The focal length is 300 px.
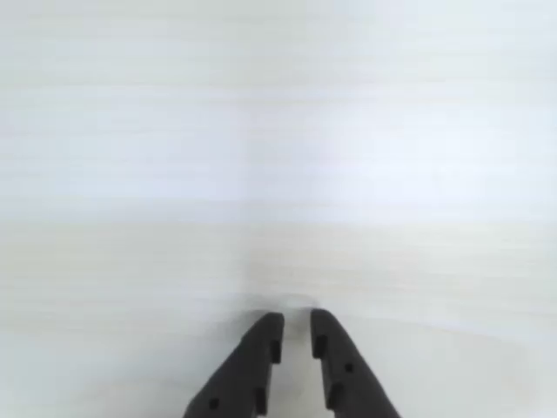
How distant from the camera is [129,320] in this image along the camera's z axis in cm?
13.4

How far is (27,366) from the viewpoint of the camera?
0.453 feet

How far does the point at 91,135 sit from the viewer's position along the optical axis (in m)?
0.132

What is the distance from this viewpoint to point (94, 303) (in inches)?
5.32

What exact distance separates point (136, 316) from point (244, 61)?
0.119 meters

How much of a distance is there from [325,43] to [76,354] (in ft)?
0.564

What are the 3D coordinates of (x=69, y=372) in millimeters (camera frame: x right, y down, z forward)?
(-83, 64, 136)

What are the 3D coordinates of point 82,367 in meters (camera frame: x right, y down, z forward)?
(-0.077, 0.062, 0.135)

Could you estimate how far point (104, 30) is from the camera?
5.14 inches

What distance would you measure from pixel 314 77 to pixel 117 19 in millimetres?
88

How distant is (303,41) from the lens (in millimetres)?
125

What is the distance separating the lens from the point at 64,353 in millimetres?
137

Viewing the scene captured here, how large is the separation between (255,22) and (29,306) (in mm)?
159

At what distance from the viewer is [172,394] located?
135 mm

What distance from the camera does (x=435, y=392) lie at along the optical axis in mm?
126

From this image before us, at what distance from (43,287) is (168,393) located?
0.073m

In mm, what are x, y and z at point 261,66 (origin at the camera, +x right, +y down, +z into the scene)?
(3, -68, 127)
